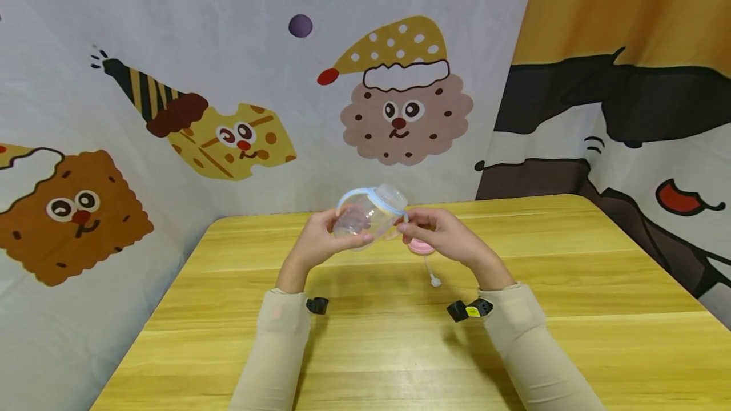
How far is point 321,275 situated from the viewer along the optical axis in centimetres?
56.2

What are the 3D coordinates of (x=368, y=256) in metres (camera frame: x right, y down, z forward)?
(0.012, 0.125, 0.596)

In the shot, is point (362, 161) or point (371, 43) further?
point (362, 161)

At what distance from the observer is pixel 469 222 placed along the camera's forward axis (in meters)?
0.658

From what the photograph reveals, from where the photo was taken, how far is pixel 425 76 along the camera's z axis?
490mm

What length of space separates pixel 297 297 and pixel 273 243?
0.318 metres

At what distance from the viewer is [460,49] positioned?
1.513 ft

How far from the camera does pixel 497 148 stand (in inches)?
24.32

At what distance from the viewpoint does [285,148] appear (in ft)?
1.909

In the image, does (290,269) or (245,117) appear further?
(245,117)

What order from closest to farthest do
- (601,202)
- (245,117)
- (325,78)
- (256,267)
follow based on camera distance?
(325,78)
(245,117)
(256,267)
(601,202)

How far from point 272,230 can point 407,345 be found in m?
0.449

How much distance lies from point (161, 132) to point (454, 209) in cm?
71.0

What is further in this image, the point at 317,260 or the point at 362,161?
the point at 362,161

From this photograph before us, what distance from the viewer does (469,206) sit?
2.358 feet

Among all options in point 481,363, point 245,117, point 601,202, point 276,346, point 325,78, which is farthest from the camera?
point 601,202

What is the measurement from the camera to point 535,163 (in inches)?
25.50

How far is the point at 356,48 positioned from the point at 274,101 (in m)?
0.183

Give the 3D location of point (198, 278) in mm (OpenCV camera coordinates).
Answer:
(-361, 176, 587)

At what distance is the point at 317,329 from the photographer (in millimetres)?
482

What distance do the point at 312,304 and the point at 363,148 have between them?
0.373 metres

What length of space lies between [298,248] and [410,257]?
0.890 feet

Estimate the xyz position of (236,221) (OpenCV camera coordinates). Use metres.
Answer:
(-0.355, 0.047, 0.748)
